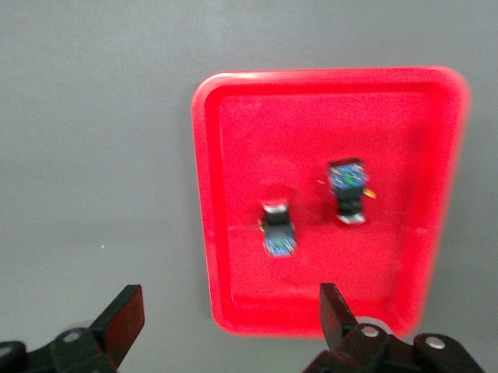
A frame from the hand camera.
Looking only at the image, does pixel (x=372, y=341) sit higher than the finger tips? No.
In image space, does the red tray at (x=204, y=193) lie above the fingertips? Yes.
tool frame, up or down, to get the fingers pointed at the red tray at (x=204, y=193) The gripper should go up.
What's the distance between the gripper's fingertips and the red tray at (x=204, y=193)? I estimate 18.5 centimeters.
